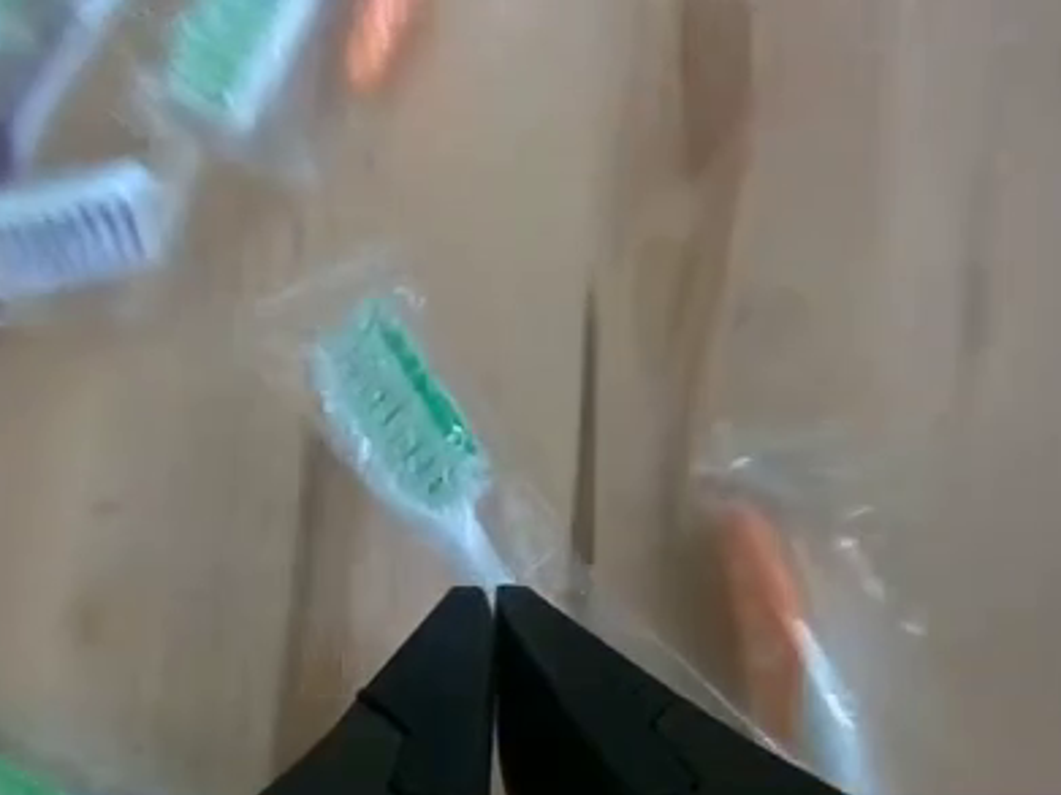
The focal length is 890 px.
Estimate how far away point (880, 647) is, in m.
0.123
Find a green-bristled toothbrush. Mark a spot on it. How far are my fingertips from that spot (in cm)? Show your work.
Where the fingertips would meet: at (506, 634), depth ≈ 10.9 cm
Green-bristled toothbrush: at (402, 432), depth ≈ 13.9 cm
Forward = object depth - fingertip depth = 13.9 - 10.9 = 3.0 cm
Right of the fingertips ≈ -1.3 cm
Down from the fingertips ≈ -2.7 cm
Distance = √(forward² + right² + down²) = √(3.0² + (-1.3)² + (-2.7)²) = 4.2 cm
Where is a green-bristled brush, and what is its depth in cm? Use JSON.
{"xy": [240, 39], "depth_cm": 13.9}
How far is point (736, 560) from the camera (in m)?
0.128
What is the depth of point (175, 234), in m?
0.139
